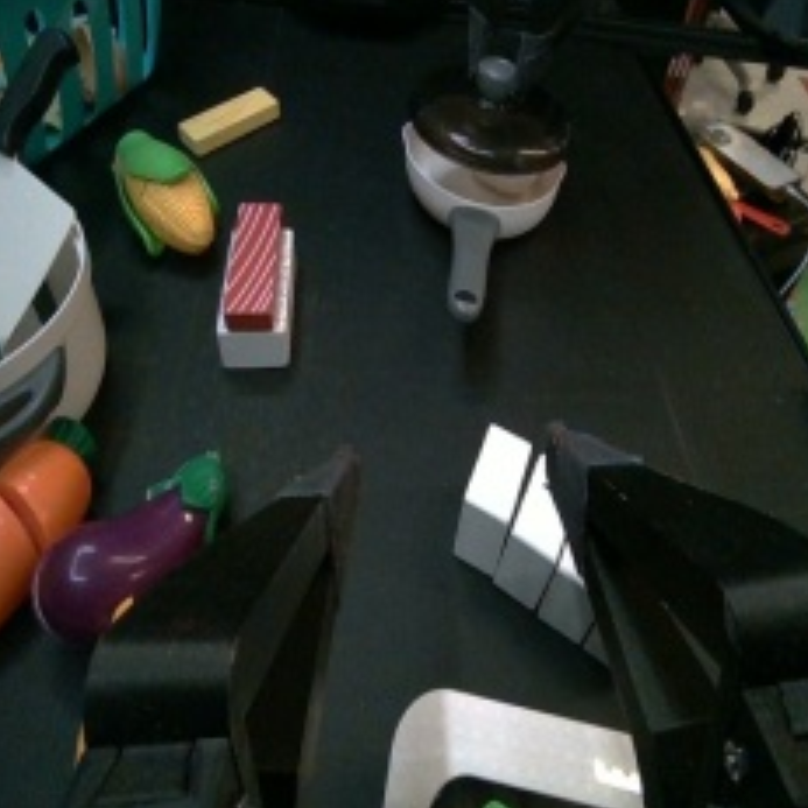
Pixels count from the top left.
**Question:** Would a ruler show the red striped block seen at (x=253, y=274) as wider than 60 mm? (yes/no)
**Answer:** no

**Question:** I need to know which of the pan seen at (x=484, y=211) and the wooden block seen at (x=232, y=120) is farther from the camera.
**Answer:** wooden block

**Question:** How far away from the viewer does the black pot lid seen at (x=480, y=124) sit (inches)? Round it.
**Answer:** 14

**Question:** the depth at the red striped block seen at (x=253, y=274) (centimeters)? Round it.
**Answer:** 30

